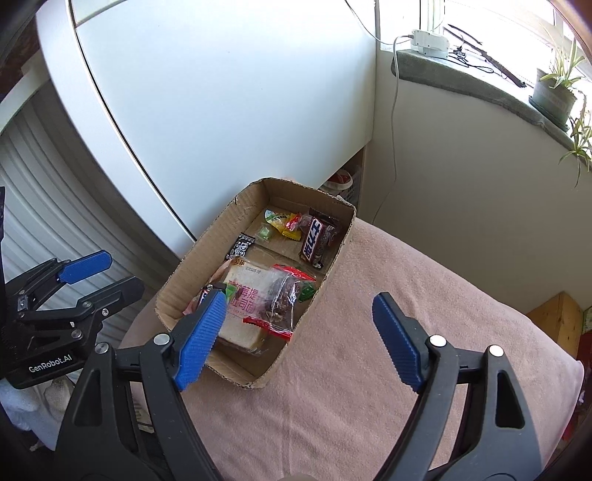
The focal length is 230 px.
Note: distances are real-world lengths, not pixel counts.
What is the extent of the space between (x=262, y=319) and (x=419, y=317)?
0.651ft

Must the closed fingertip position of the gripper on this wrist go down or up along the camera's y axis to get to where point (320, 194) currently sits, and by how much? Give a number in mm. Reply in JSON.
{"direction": "up", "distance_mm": 91}

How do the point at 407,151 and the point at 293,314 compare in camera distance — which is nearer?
the point at 293,314

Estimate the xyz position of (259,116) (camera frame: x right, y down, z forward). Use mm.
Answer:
(-60, -188, 330)

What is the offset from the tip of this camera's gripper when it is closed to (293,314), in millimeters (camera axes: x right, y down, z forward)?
(-4, 46, 93)

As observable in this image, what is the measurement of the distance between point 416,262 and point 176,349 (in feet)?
1.044

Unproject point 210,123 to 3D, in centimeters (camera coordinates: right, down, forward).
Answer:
(-11.9, -15.1, 27.2)

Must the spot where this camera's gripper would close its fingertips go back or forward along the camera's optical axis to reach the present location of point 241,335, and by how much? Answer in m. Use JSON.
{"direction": "forward", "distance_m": 0.105}

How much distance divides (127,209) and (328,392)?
1.445ft

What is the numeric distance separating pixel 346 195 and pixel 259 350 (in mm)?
710

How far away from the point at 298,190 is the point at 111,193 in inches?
13.07

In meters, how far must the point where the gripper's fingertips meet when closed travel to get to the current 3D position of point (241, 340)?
0.148

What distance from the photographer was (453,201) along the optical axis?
595 mm

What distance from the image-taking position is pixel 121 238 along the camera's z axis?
35.4 centimetres

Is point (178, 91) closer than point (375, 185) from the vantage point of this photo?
Yes

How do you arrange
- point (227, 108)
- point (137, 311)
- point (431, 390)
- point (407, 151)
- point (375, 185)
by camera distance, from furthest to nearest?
point (375, 185), point (407, 151), point (137, 311), point (227, 108), point (431, 390)

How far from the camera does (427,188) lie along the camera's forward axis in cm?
64.4

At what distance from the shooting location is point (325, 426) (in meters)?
0.191

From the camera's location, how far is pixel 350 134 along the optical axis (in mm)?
577

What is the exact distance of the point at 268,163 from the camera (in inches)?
15.97

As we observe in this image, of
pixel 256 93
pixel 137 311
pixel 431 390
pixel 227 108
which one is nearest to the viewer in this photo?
pixel 431 390

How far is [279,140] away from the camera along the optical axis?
39.6 cm

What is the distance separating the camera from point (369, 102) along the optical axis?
1.857 feet

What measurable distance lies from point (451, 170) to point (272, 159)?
0.513 meters

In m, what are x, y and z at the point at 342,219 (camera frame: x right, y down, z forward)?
(0.066, -0.019, 0.323)

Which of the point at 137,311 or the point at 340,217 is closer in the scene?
the point at 340,217

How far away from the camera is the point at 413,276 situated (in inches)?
11.31
